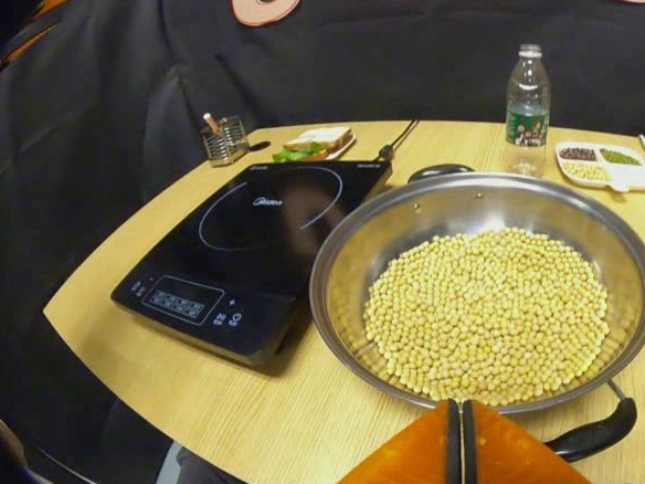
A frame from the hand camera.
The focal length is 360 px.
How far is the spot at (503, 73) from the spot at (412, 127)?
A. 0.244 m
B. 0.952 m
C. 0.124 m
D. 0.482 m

A.

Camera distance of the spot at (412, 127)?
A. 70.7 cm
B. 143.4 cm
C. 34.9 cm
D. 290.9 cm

A.

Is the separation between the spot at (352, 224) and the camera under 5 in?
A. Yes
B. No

B.

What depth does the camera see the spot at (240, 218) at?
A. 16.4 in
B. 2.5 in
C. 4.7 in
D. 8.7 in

A.

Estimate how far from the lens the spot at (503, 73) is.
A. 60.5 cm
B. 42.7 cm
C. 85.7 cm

A.

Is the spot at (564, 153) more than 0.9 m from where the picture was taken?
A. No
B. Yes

A.

